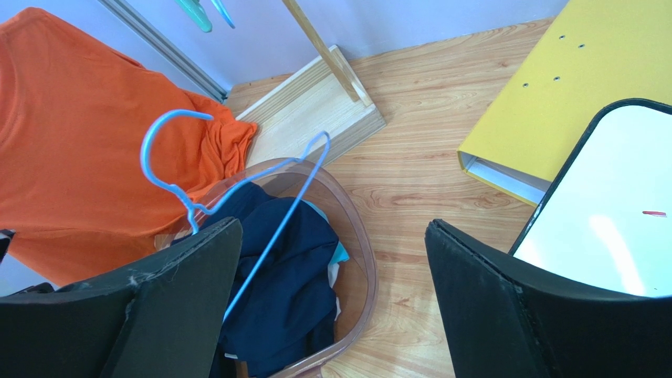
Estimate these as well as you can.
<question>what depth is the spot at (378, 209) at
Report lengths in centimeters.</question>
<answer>56.7</answer>
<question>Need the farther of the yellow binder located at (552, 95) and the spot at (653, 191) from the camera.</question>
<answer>yellow binder located at (552, 95)</answer>
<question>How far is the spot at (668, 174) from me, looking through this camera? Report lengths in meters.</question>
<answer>0.251</answer>
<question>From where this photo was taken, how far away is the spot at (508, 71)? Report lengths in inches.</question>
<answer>22.0</answer>
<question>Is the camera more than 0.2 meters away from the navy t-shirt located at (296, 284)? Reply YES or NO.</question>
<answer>YES</answer>
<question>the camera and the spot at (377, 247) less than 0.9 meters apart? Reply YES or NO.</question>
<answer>YES</answer>
